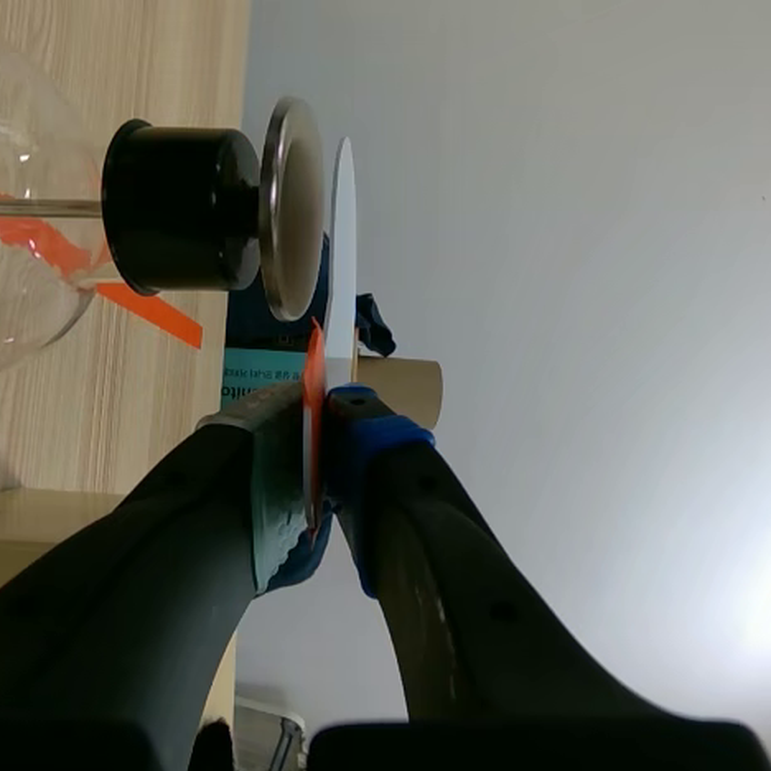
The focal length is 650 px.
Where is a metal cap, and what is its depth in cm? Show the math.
Location: (285, 205)
Edge pixels: (292, 98), (292, 320)
Apparent size = 320 - 98 = 222 px
Physical size ~ 4.7 cm
Distance from the camera = focal length * physical size / apparent size = 650 * 4.7 / 222 = 13.8 cm
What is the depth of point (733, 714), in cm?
189.3
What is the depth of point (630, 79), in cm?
90.3
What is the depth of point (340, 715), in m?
2.089
